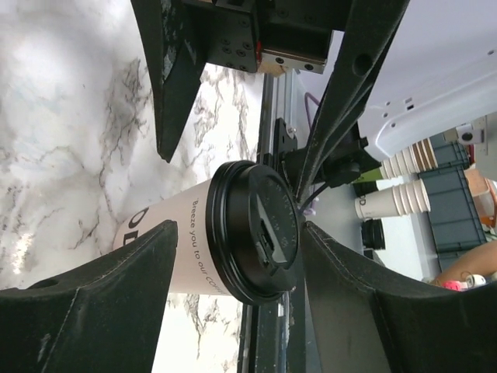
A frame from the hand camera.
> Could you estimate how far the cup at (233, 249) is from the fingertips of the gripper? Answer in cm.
1.8
